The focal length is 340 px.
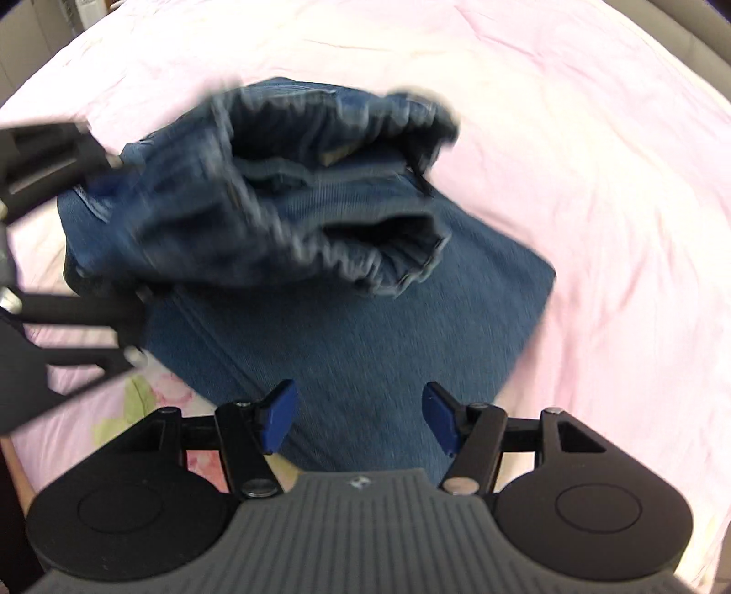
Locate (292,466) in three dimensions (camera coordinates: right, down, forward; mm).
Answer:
(-48, 103, 199)

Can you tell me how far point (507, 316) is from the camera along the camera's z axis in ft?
0.754

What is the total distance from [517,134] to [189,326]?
355 mm

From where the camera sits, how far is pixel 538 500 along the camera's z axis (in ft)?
0.162

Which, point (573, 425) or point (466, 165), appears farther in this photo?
point (466, 165)

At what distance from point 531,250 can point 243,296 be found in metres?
0.218

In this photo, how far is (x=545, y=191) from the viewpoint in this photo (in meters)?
0.274

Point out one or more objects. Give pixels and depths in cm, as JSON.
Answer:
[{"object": "pants", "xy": [366, 329], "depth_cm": 21.7}, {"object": "pink bedsheet", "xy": [594, 206], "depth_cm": 27.6}]

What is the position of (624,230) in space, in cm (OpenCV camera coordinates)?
(26.1, -7.7, 26.8)

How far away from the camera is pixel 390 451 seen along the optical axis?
0.198 meters

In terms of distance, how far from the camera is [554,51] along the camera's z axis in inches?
14.65

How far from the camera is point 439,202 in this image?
254mm

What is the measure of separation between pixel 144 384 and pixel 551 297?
0.317 metres

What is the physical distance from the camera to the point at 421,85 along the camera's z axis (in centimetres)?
32.1

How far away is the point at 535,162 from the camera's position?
28.8 cm

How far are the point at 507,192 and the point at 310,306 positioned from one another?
0.193m

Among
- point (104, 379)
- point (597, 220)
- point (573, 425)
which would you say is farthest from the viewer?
point (597, 220)

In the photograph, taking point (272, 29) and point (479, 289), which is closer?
point (479, 289)
